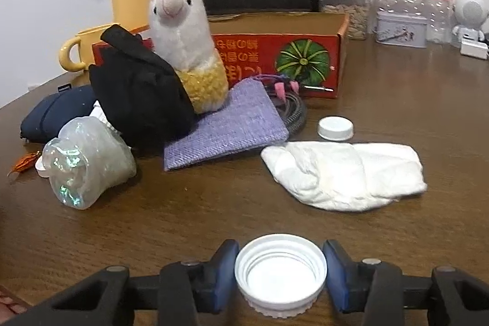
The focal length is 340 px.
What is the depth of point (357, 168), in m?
0.219
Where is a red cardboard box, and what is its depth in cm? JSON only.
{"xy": [305, 47], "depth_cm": 34.1}
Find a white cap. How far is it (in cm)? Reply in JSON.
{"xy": [279, 270], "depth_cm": 12.8}
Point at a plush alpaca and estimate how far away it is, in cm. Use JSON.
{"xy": [180, 34], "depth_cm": 24.5}
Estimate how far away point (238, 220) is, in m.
0.202
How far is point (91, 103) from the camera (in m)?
0.272
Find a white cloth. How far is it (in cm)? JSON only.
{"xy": [327, 175], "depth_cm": 21.2}
